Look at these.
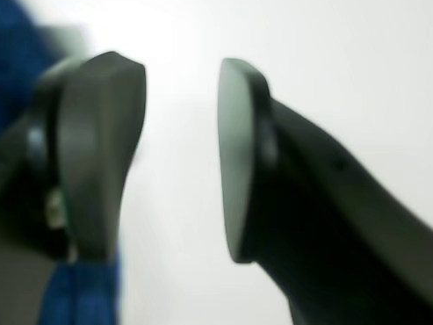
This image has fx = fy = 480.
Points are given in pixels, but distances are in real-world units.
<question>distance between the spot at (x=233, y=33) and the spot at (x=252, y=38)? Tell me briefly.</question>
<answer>Best guess: 0.009m.</answer>
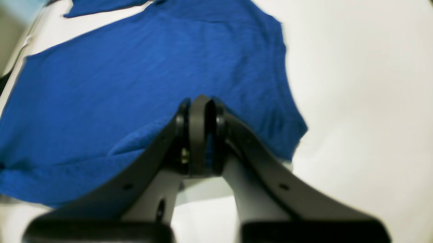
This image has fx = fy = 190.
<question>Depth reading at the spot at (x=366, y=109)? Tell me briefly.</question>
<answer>Roughly 0.212m.</answer>
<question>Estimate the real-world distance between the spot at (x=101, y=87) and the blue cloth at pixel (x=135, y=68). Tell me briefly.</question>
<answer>That's roughly 0.075m.</answer>
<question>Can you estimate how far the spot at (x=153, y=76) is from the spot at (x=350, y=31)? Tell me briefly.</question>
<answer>0.309m</answer>
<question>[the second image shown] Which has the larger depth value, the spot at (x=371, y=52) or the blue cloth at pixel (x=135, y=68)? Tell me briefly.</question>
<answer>I think the blue cloth at pixel (x=135, y=68).</answer>
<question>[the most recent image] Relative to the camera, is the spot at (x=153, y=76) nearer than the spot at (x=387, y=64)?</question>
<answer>Nope.</answer>
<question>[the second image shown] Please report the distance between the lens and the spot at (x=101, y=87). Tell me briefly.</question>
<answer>Approximately 0.352m.</answer>
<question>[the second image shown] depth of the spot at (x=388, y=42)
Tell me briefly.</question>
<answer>About 0.235m from the camera.</answer>
